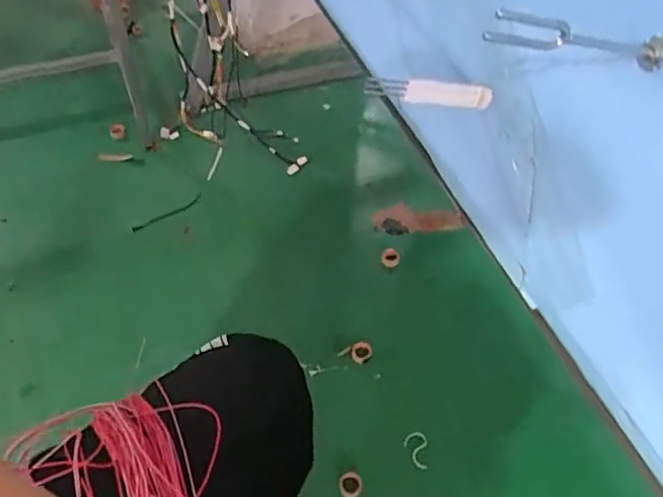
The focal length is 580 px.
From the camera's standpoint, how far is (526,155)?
56.5cm

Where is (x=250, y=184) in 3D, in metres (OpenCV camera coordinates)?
(-0.201, -0.160, 1.437)

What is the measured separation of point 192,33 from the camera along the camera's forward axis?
4.563 ft

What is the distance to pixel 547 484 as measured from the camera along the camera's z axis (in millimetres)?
1088

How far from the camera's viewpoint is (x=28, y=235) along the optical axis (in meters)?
1.332

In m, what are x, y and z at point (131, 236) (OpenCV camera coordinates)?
(-0.473, -0.028, 1.354)

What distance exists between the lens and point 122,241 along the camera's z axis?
4.457 feet

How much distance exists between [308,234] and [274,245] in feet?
0.289

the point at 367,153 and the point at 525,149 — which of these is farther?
the point at 367,153

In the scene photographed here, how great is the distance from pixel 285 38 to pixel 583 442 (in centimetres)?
137.5

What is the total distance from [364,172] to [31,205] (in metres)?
0.807

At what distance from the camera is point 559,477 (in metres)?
1.085

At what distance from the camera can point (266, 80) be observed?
162.6 cm

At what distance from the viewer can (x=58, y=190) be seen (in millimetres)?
1390

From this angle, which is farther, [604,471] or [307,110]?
[307,110]

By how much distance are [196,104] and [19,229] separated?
550mm

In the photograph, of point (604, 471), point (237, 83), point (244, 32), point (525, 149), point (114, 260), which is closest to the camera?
point (525, 149)

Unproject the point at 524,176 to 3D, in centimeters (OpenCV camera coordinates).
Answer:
(18.4, -6.8, 56.7)

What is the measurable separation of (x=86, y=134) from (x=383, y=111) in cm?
78.5

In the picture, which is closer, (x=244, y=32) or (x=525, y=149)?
(x=525, y=149)

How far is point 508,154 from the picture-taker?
1.896 feet

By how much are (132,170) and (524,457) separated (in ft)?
3.620

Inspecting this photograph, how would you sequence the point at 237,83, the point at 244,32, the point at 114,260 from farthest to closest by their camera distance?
the point at 244,32, the point at 237,83, the point at 114,260
